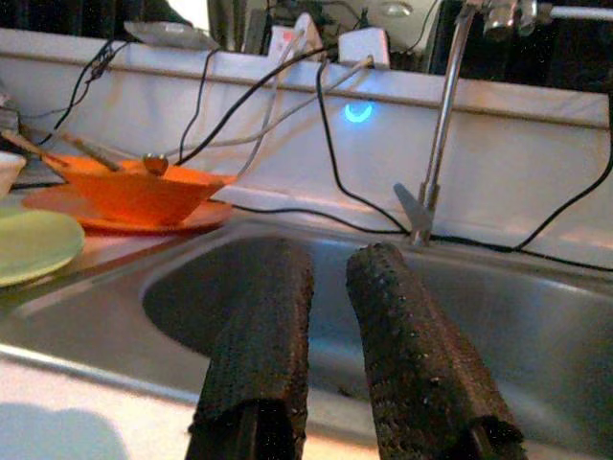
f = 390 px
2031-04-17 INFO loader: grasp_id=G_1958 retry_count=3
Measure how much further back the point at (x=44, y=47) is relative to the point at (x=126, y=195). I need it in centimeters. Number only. 25.4
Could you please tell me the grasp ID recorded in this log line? The grasp ID recorded in the log line is G_1958.
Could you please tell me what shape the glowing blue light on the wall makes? The glowing blue light makes a curved, crescent-like shape.
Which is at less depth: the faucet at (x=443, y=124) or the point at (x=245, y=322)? point at (x=245, y=322)
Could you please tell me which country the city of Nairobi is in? Kenya
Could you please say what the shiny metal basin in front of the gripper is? A kitchen sink
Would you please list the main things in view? In view are a metal sink with a faucet, an orange bowl with utensils in it, plates, several cables and two dark gripper fingers.
